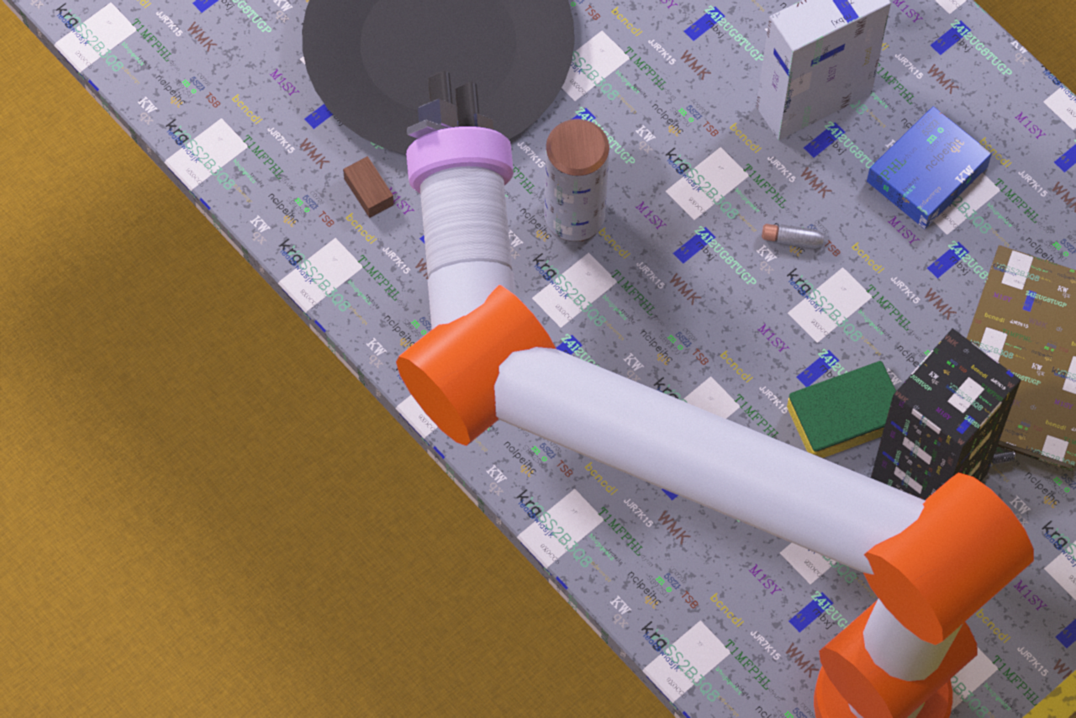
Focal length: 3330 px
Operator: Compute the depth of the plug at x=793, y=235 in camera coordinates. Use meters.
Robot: 2.88 metres
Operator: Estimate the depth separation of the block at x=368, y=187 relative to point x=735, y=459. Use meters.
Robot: 0.49 metres
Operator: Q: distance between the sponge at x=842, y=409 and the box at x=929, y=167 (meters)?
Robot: 0.24 metres
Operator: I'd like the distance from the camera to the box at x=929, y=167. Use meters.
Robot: 2.89 metres
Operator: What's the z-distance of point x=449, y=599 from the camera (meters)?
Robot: 3.44 metres
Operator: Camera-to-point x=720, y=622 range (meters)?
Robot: 2.75 metres
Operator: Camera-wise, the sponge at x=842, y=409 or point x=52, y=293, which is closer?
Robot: the sponge at x=842, y=409
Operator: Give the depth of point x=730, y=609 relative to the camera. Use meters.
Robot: 2.76 metres
